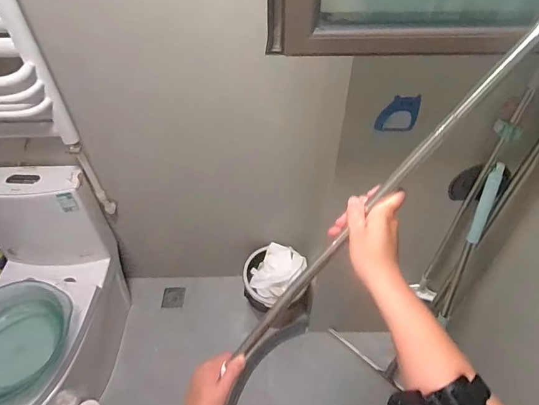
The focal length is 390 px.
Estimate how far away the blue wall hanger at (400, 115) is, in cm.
83.1
